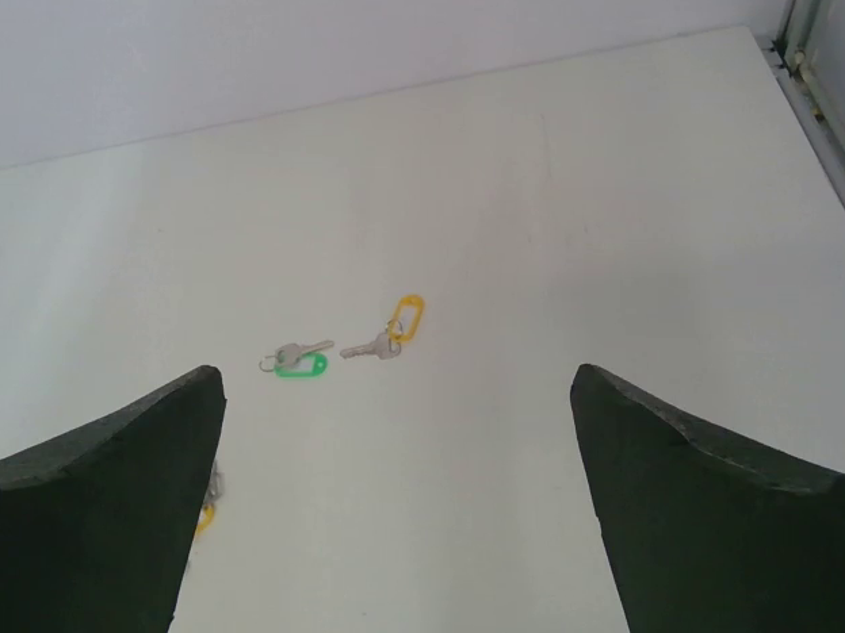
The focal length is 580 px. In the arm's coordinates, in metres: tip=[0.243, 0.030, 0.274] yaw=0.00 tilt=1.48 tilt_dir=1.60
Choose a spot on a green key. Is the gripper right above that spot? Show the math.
Green key: pixel (298, 361)
Spot straight below the gripper: (510, 563)
Offset right in the picture ≈ -0.165 m
Offset up in the picture ≈ 0.171 m
Picture right, in the arm's axes = (cos(yaw), sin(yaw)) = (cos(0.00), sin(0.00)) = (1.000, 0.000)
Picture up, in the arm's axes = (-sin(yaw), cos(yaw)) = (0.000, 1.000)
Move = offset right × picture right + offset up × picture up = -0.165 × (1.000, 0.000) + 0.171 × (0.000, 1.000) = (-0.165, 0.171) m
Target = tip + move = (0.243, 0.030) + (-0.165, 0.171) = (0.078, 0.201) m
Length of the move = √((-0.165)² + 0.171²) = 0.238 m
Lined up (within 0.02 m)? 0.238 ≥ 0.02, so no
